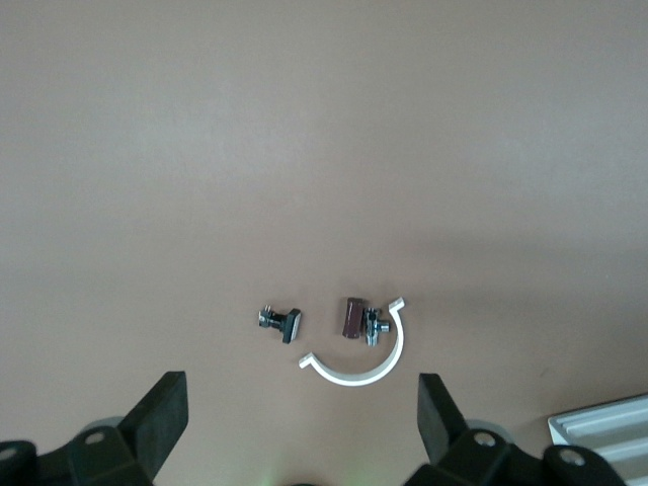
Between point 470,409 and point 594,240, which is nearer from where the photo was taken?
point 594,240

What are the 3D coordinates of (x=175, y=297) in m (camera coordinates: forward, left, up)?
(0.650, 0.252, -0.083)

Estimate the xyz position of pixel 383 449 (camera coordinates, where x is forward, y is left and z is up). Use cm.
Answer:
(68.0, -9.8, -35.1)

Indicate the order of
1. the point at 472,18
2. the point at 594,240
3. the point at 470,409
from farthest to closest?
the point at 470,409 → the point at 594,240 → the point at 472,18

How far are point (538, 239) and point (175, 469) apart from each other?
29.02 inches

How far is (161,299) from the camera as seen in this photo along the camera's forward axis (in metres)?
0.652

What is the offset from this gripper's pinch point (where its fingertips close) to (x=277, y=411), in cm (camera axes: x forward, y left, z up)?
(51.2, 7.5, -22.2)

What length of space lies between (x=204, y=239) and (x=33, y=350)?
1.207ft

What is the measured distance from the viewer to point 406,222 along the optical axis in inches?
24.19

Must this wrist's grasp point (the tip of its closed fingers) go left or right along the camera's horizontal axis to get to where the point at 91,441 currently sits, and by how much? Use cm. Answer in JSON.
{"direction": "left", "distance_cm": 5.2}

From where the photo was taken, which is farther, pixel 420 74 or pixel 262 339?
pixel 262 339

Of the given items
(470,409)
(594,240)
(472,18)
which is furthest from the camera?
(470,409)

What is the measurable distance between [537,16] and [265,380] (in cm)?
69.9

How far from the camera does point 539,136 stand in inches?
23.05

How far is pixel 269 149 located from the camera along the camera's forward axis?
1.983ft

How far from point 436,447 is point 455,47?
1.934ft

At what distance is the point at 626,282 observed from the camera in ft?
2.023

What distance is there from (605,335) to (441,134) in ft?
1.388

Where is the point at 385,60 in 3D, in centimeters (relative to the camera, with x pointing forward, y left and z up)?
(57.7, -8.6, 27.7)

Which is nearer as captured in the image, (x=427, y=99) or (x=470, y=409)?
(x=427, y=99)

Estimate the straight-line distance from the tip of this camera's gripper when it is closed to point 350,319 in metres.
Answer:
0.460

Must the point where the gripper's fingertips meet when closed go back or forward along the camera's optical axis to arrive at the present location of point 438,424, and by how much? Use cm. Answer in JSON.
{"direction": "back", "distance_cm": 4.2}

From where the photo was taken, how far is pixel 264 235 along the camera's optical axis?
627mm

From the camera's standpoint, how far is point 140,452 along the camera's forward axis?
11.5 cm

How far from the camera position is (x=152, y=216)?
62.9 cm

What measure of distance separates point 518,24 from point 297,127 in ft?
1.158

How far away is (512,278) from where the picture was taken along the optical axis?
0.622m
